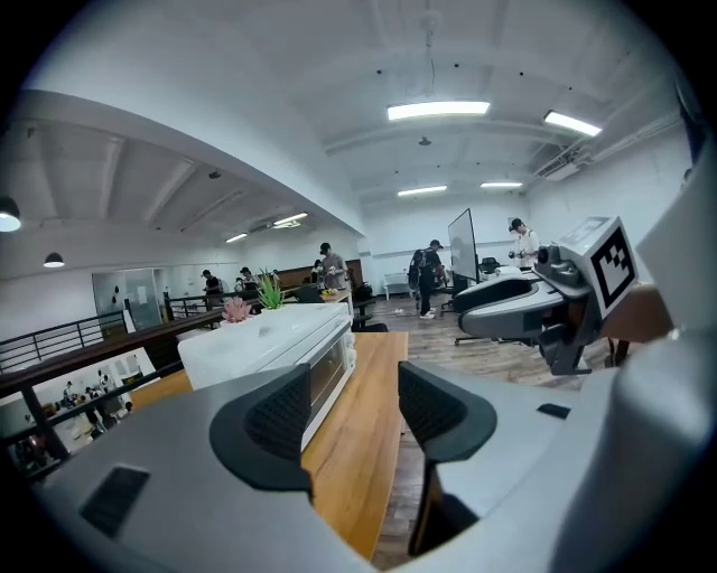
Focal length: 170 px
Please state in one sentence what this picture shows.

The picture shows a wide-angle view from a robotic gripper facing a white appliance on a wooden surface, with several people in a large room beyond.

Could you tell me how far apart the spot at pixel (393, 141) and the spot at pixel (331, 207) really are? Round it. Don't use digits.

Six feet

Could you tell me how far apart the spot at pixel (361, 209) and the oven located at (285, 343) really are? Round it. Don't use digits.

Eighteen feet

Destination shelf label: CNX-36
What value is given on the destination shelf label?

CNX-36

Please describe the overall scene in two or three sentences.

The scene is a spacious indoor workspace with white walls, bright ceiling lights and a wood-patterned floor. A white appliance topped with small plants rests on a wooden surface near a dark railing, which overlooks a lower level on the left. Several people stand in the background, and another robotic gripper bearing a black-and-white marker is visible on the right.

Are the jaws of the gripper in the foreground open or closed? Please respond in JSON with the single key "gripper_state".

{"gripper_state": "open"}

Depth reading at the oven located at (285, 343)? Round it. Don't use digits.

One foot

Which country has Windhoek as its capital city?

Namibia

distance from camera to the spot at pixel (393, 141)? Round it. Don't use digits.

Nine feet

